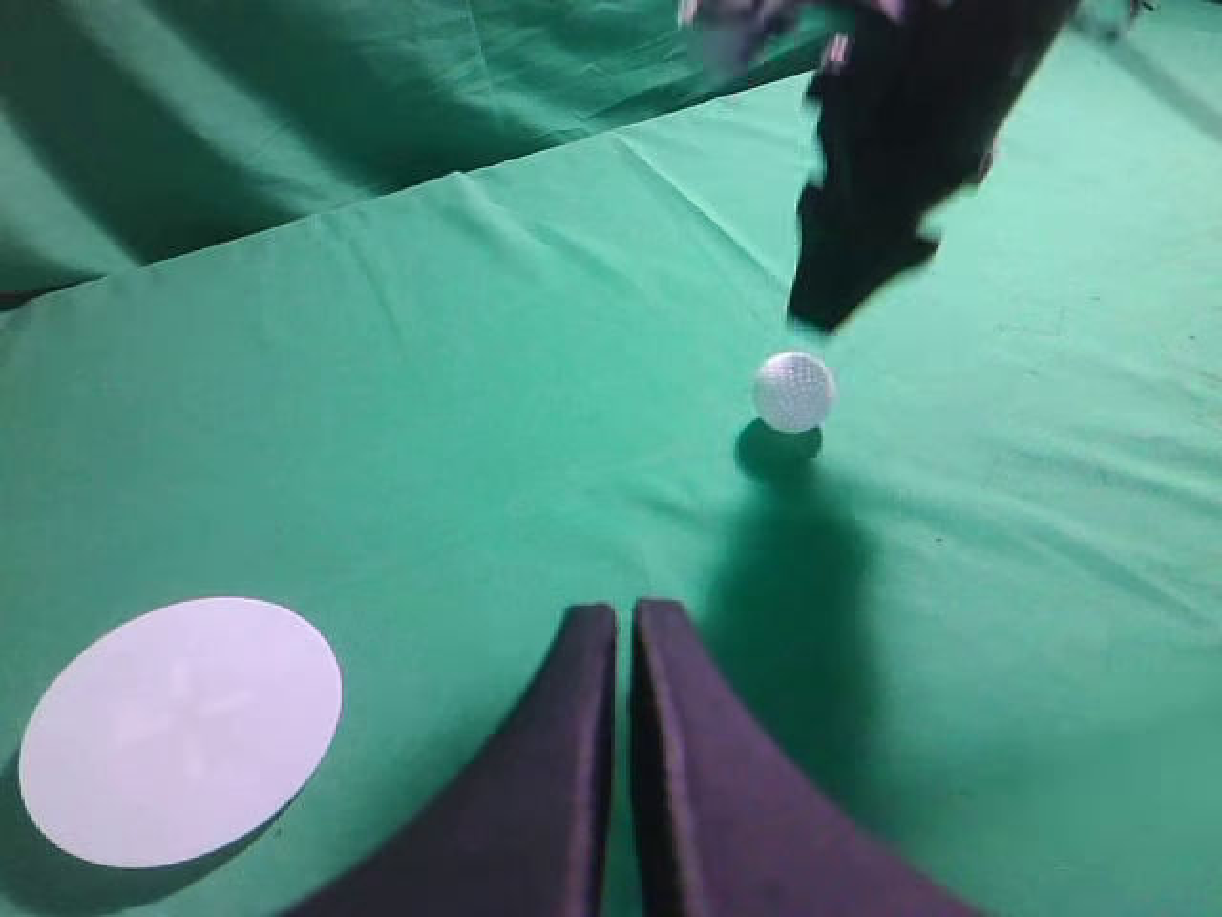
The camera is 32.5 cm above the table.
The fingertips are 22.2 cm off the table.
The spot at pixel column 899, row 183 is 16.2 cm above the table.
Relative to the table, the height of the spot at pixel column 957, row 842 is 0.0 cm.
